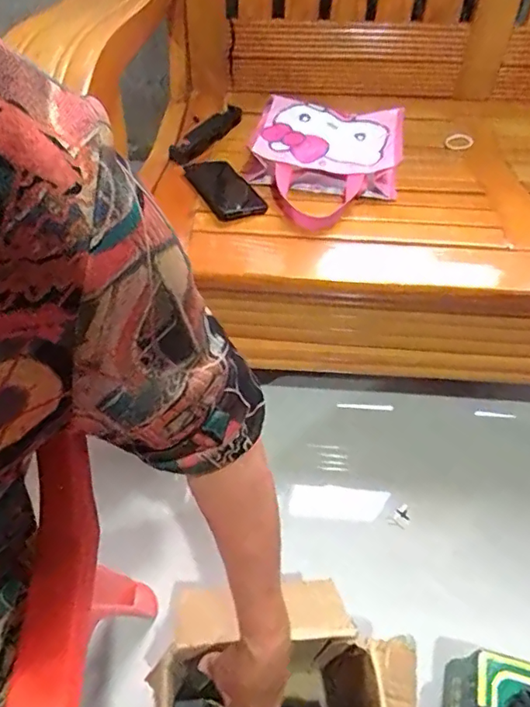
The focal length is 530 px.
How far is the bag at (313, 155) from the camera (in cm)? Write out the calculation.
Edges: (247, 163), (400, 163)
True span ~ 23.5 cm
Span in pixels = 400 - 247 = 153 px
Distance = focal length * true span / span in pixels = 530 * 23.5 / 153 = 81.4 cm
